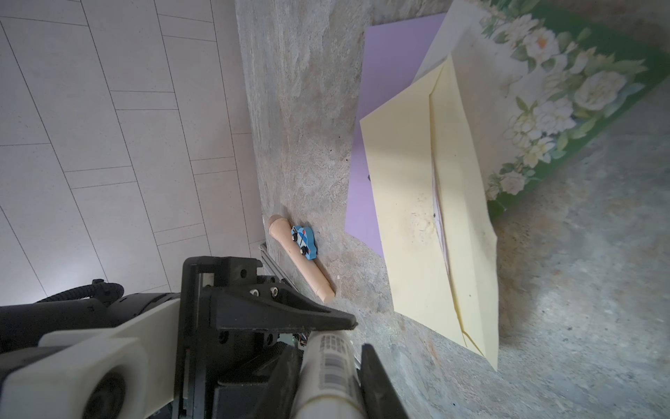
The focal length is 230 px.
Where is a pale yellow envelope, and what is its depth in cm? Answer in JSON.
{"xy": [417, 138], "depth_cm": 20.4}
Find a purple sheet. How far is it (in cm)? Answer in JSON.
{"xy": [396, 42], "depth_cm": 21.1}
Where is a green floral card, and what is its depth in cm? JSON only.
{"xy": [550, 74], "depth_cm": 13.0}
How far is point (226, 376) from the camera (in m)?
0.135
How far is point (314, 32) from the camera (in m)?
0.316
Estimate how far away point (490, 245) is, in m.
0.132
